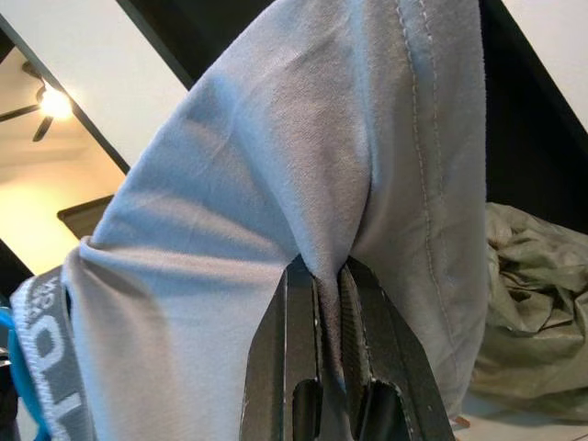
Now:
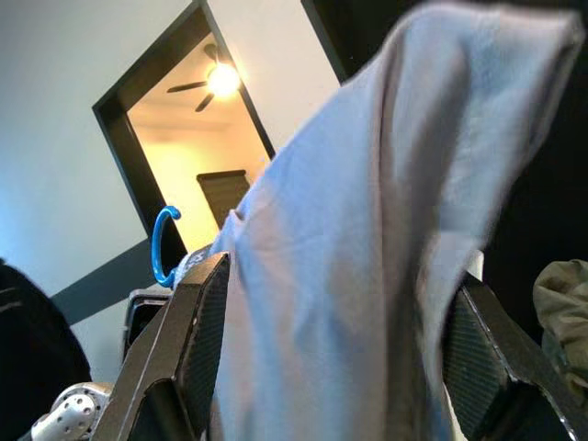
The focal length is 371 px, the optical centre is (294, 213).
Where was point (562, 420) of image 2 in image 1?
on the gripper
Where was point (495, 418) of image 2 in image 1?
on the gripper
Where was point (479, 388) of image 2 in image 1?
on the gripper
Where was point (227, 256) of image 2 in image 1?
on the gripper
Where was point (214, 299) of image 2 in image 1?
on the gripper
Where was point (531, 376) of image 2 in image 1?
on the gripper
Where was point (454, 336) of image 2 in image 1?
on the gripper
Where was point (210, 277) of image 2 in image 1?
on the gripper
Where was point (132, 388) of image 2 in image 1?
on the gripper
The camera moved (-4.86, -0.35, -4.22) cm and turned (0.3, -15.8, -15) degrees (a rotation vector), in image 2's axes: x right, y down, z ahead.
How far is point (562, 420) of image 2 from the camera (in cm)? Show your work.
Match in image 1: it moves with the camera, so can't triangulate
Depth ≈ 6.3 cm
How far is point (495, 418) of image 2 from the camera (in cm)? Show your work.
Match in image 1: it moves with the camera, so can't triangulate
Depth ≈ 6.9 cm
